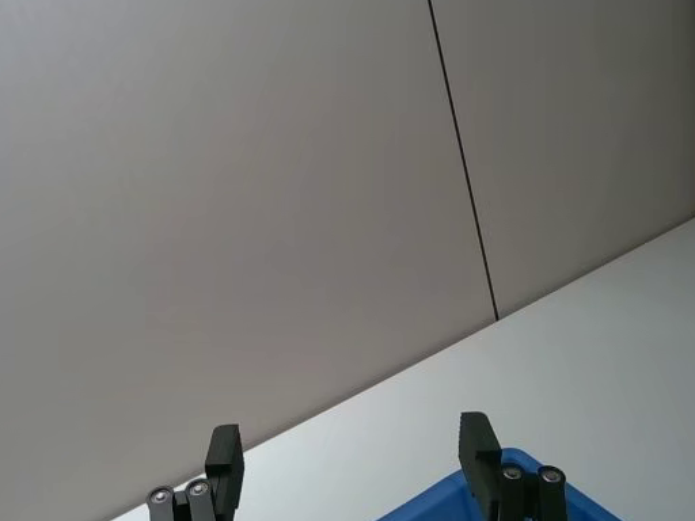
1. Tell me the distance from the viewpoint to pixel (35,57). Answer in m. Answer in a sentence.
From the viewpoint of this photo, pixel (35,57) is 0.419 metres away.
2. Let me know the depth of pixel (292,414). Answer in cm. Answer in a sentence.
The depth of pixel (292,414) is 57.6 centimetres.
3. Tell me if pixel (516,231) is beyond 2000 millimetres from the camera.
No.
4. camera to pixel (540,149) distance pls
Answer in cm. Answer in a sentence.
Pixel (540,149) appears at a camera distance of 66.7 centimetres.
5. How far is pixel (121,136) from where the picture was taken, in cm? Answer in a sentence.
The depth of pixel (121,136) is 45.8 centimetres.
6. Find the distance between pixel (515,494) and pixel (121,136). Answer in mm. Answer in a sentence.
The distance of pixel (515,494) from pixel (121,136) is about 429 millimetres.
